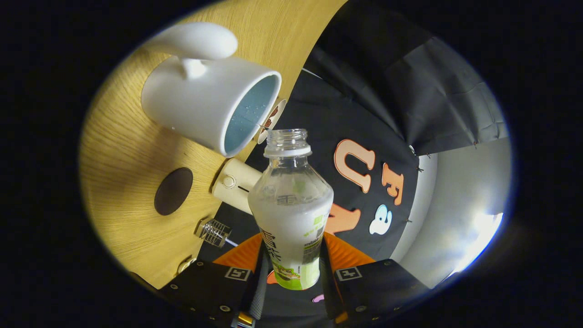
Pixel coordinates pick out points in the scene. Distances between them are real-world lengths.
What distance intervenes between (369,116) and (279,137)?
3.609 feet

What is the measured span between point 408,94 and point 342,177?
0.831 meters

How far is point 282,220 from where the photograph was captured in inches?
3.07

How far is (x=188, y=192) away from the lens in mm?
213

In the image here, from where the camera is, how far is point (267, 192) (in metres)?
0.085

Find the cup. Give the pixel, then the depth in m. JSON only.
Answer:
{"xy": [200, 105], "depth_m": 0.060}

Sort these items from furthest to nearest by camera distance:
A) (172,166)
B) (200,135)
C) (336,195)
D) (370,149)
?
(370,149) → (336,195) → (172,166) → (200,135)

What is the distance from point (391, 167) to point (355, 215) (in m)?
0.527

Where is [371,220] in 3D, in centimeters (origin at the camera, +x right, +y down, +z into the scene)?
(46.4, 35.2, 77.1)

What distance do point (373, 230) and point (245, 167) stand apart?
2.813 feet

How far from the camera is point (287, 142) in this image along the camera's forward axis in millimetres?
85

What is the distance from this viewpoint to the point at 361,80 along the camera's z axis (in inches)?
28.80

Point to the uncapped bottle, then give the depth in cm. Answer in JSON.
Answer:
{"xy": [292, 213], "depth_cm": 7.7}

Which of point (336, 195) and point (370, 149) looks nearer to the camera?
point (336, 195)

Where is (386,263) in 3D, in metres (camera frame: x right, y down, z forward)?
(0.058, 0.068, 0.063)

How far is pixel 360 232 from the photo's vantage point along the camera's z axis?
0.728 m

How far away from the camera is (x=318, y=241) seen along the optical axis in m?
0.100

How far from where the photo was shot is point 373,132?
0.914 metres

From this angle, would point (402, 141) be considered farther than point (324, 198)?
Yes
